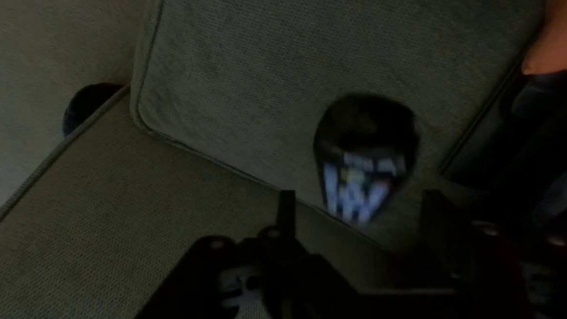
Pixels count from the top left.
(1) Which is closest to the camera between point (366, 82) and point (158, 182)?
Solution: point (366, 82)
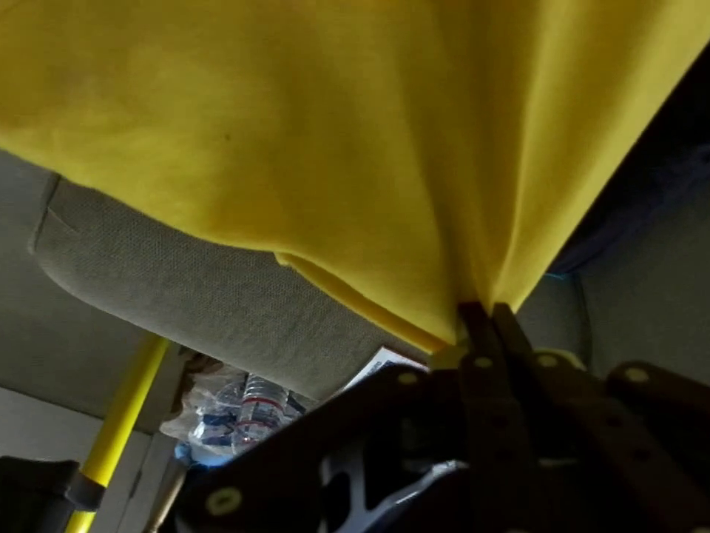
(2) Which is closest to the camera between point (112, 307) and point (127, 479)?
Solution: point (112, 307)
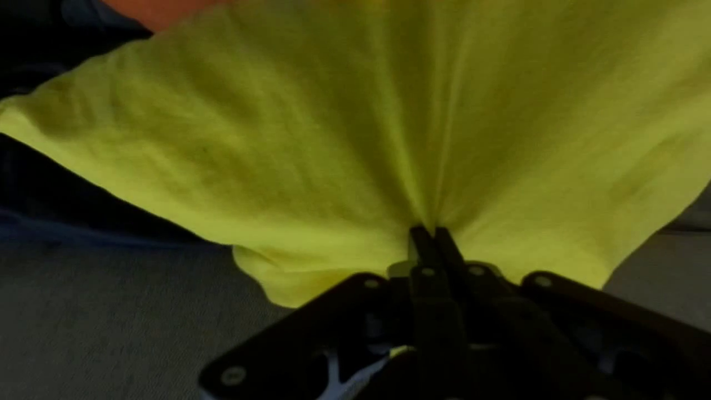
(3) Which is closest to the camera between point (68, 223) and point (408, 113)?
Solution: point (408, 113)
